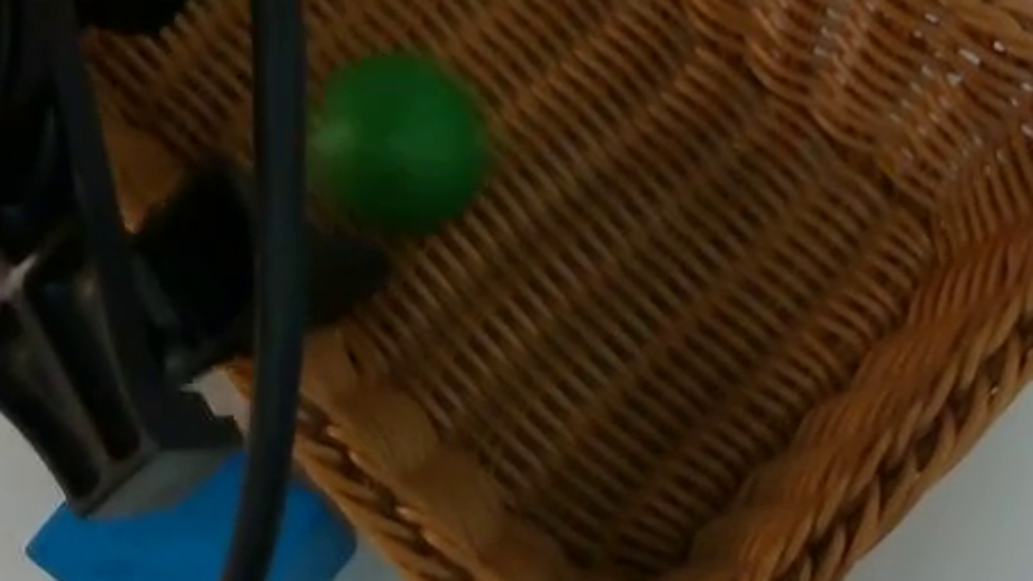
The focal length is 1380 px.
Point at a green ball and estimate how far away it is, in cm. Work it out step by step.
Pixel: (396, 137)
Opposite edges: (374, 225), (429, 59)
Apparent size = √((429 - 374)² + (225 - 59)²) = 175 px
Actual size ≈ 4.2 cm
Distance = focal length × actual size / apparent size = 1380 × 4.2 / 175 = 33.1 cm
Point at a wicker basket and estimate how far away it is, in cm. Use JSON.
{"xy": [820, 187], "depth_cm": 35.8}
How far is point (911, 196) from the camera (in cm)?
35.7
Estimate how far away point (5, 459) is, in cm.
36.5
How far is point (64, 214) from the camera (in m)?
0.206
